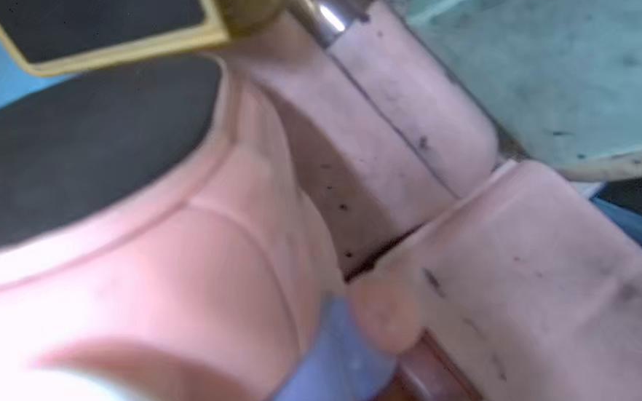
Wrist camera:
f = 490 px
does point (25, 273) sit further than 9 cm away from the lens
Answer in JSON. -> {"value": false}
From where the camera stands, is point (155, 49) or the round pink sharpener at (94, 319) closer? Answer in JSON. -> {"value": "round pink sharpener at (94, 319)"}
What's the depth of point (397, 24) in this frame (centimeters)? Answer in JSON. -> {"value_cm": 11.7}
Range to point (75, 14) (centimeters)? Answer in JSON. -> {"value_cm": 8.0}
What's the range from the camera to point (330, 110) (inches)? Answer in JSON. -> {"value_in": 4.4}
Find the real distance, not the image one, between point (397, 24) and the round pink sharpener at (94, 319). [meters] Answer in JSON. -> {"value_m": 0.093}
